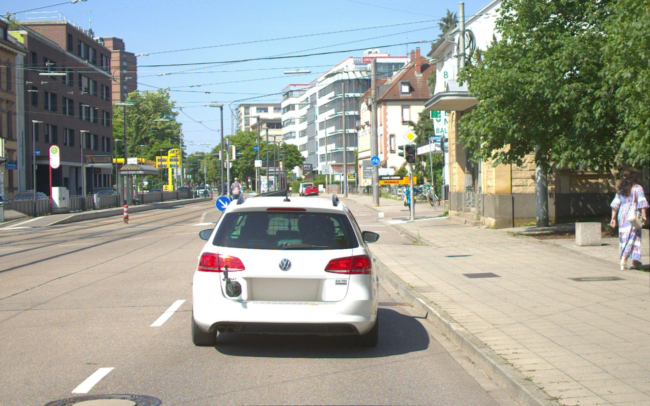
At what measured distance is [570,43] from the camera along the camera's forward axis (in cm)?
2704

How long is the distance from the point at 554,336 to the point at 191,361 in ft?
11.3

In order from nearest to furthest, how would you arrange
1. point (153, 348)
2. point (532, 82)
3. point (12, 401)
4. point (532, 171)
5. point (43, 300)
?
point (12, 401) < point (153, 348) < point (43, 300) < point (532, 82) < point (532, 171)

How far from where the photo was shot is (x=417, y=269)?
20.5 metres

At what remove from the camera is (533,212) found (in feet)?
116

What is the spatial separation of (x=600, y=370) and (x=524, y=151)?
69.6ft

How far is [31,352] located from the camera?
1096 centimetres

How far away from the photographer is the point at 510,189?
35307mm

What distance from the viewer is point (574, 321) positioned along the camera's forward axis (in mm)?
12148

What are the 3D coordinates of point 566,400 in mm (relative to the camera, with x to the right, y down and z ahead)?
(1636, 1346, 7804)

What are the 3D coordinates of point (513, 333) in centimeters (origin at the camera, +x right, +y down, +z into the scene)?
(187, 131, 1137)

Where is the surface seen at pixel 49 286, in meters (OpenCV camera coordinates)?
(-4.36, 1.39, 18.56)

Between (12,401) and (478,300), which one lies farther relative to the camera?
(478,300)

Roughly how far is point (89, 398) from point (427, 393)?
8.17 ft

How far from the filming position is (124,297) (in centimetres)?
1641

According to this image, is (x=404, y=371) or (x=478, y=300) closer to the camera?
(x=404, y=371)

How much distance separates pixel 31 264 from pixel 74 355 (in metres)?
14.2

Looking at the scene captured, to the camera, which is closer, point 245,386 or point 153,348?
point 245,386

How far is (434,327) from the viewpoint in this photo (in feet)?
43.3

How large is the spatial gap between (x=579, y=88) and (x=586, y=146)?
5.80 feet

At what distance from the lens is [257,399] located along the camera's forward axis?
841 cm

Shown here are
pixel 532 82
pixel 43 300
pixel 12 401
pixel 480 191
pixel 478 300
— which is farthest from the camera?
pixel 480 191

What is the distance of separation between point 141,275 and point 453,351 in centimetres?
1036
